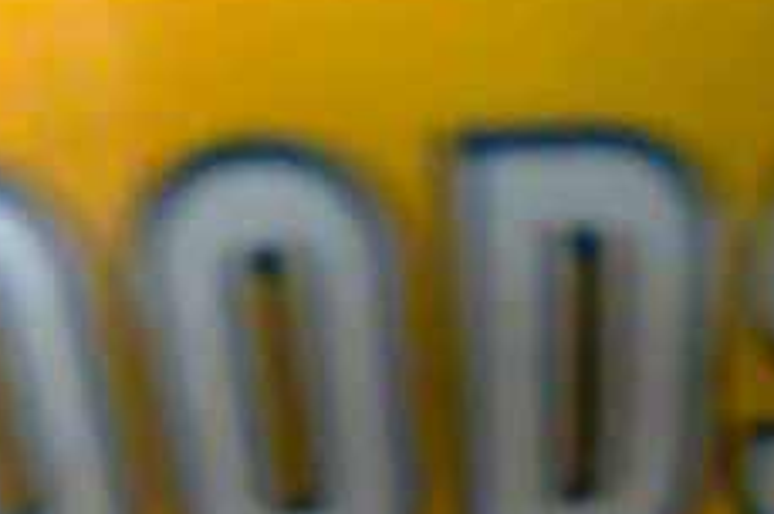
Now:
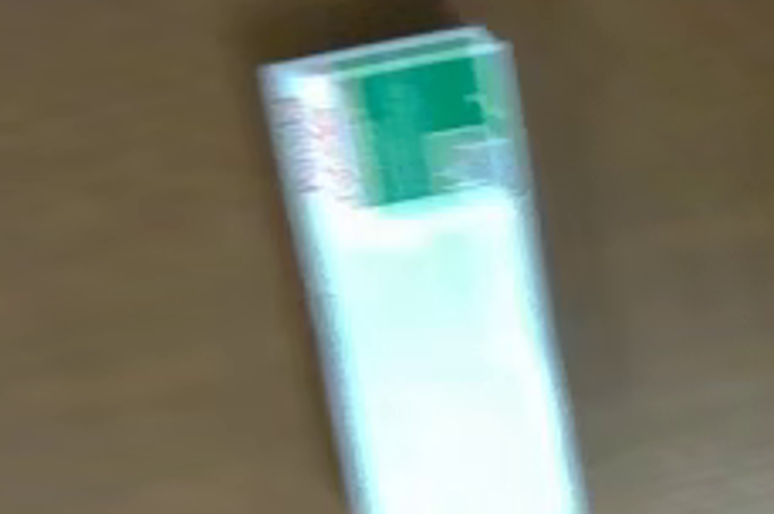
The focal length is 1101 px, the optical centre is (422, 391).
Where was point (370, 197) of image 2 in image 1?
out of view
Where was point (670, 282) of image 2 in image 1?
out of view
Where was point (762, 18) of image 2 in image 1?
out of view
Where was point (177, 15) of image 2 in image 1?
out of view
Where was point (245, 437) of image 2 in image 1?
out of view
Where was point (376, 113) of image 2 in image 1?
out of view
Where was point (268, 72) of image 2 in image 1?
out of view
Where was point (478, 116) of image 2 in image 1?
out of view
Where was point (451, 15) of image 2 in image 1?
out of view
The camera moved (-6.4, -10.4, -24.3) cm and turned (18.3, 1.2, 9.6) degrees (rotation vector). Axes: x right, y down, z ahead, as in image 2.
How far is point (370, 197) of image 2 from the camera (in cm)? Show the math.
Match in image 1: out of view, so can't triangulate
Depth ≈ 25.9 cm
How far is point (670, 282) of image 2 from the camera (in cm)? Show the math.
Match in image 1: out of view, so can't triangulate
Depth ≈ 29.4 cm
